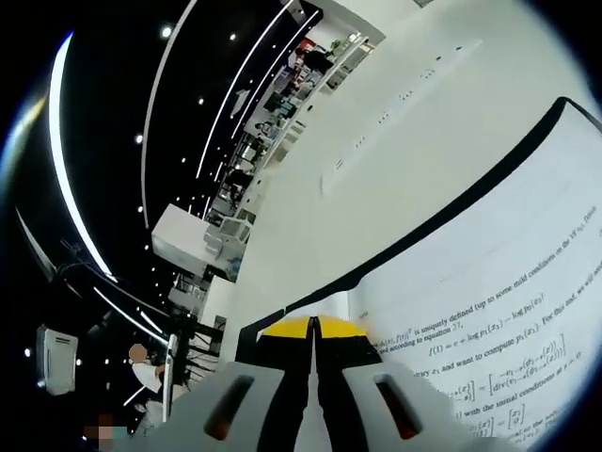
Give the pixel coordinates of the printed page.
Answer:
(489, 311)

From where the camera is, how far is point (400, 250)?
0.350 feet

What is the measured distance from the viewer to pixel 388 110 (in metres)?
0.193

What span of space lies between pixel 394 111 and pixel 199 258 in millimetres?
4171

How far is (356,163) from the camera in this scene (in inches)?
8.11

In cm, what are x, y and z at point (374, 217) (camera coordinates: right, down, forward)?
(4.9, -1.0, 14.3)

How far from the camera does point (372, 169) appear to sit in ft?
0.569

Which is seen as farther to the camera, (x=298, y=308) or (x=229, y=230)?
(x=229, y=230)

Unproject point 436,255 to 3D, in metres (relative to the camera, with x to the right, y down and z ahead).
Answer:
(0.055, 0.011, 0.073)

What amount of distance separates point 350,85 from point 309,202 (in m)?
0.417

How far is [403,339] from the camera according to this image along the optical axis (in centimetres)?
6.8

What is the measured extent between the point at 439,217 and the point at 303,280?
143mm

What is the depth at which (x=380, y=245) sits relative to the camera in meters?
0.124

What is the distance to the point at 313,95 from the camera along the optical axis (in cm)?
169.5

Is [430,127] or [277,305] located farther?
[277,305]

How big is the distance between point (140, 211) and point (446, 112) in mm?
4259

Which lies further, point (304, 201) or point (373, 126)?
point (304, 201)

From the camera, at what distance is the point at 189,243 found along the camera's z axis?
143.08 inches
